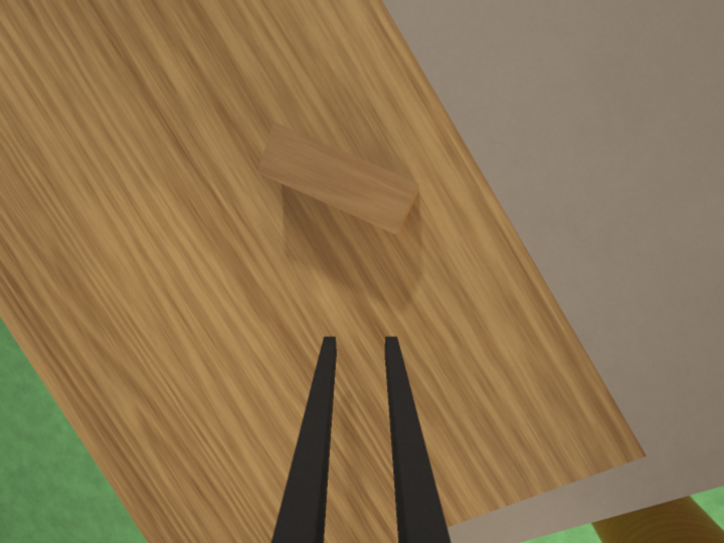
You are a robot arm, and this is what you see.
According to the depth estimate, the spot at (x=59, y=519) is 1469 mm from the camera.
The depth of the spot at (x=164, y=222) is 181 mm.
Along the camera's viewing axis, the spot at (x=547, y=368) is 156 mm out.
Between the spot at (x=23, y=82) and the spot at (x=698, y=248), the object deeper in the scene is the spot at (x=23, y=82).
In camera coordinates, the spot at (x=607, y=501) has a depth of 161 mm.
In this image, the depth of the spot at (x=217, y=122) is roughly 167 mm.
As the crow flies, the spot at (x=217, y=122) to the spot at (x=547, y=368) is 201 mm.
